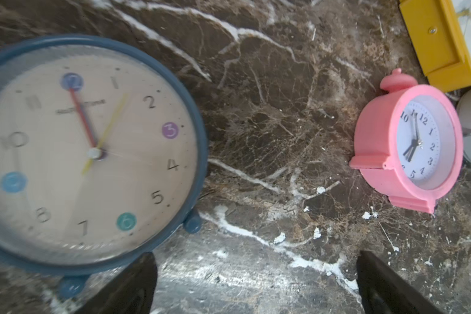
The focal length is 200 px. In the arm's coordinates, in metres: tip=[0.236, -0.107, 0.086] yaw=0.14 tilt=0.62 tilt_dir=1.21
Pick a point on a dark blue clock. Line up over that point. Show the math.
Dark blue clock: pixel (84, 152)
Spot straight below the gripper: (224, 219)
Gap right in the image ~ -0.087 m
Gap up in the image ~ 0.050 m
Image right, in the arm's axes = (cos(yaw), sin(yaw)) = (cos(0.14), sin(0.14)) = (0.990, 0.140)
Image up, in the arm's axes = (-sin(yaw), cos(yaw)) = (-0.140, 0.990)
Move = gap right * image right + gap up * image up = -0.087 * (0.990, 0.140) + 0.050 * (-0.140, 0.990) = (-0.093, 0.037) m
Target = tip + move = (0.236, -0.107) + (-0.093, 0.037) = (0.143, -0.070) m
Length of the move = sqrt((-0.093)**2 + 0.037**2) = 0.100 m
Lined up before the move (within 0.02 m)? 0.100 >= 0.02, so no
